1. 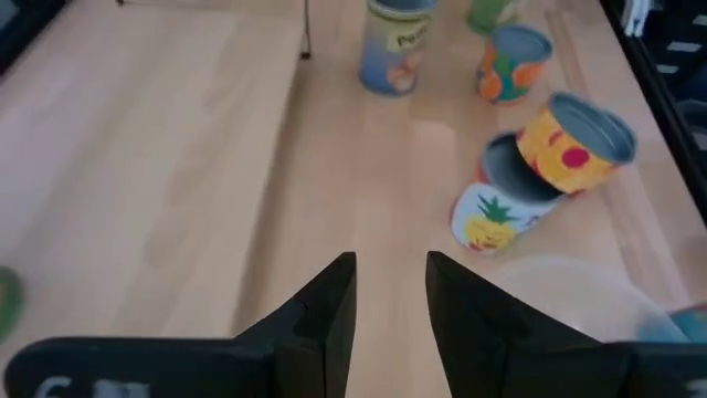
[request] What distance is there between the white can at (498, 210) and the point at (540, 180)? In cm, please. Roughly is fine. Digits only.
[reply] 3
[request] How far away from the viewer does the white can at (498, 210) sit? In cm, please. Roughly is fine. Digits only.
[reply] 25
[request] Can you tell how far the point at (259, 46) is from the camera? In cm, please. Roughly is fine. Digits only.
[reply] 35
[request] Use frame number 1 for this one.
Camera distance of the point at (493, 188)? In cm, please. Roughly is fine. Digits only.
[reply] 24
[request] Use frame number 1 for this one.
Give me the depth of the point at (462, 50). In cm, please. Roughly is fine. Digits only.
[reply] 44
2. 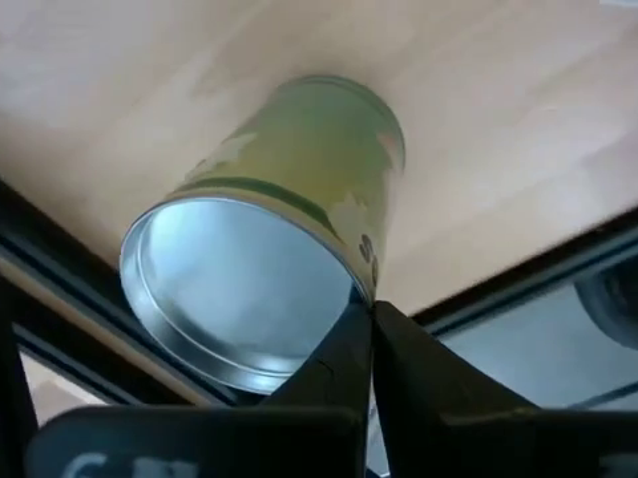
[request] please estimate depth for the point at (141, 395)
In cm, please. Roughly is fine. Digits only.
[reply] 28
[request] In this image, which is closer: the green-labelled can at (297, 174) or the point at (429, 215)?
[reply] green-labelled can at (297, 174)
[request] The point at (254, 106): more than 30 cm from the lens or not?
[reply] no
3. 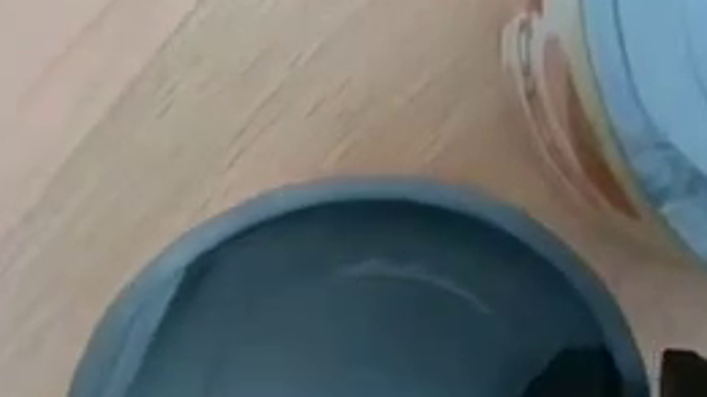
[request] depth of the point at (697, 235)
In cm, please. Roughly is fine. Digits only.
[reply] 7
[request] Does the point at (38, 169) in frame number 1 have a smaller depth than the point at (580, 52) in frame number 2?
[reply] no
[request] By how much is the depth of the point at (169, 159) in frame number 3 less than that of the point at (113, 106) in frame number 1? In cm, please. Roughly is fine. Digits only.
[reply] 17
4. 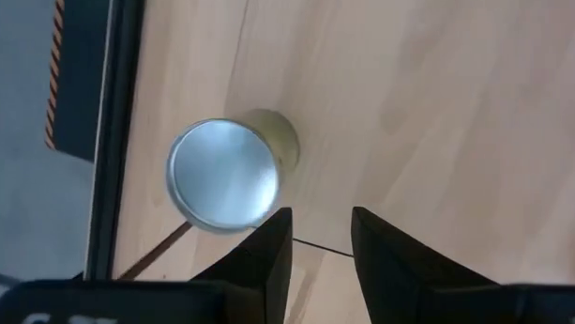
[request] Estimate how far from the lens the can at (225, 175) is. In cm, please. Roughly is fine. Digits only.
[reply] 17
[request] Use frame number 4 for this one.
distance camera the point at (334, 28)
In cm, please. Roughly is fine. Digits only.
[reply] 24
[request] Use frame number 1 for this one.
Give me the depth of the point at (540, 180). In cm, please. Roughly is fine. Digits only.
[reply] 24
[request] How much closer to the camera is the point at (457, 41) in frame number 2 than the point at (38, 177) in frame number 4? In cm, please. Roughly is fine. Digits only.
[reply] 107
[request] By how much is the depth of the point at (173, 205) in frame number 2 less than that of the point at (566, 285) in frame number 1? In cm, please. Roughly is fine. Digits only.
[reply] 16
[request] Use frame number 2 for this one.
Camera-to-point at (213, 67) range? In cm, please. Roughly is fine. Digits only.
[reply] 18
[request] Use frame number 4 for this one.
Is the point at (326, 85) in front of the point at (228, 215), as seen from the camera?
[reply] no
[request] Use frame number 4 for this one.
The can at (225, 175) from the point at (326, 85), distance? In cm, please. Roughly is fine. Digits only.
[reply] 13
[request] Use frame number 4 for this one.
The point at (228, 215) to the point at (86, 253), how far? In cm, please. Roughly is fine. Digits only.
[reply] 27
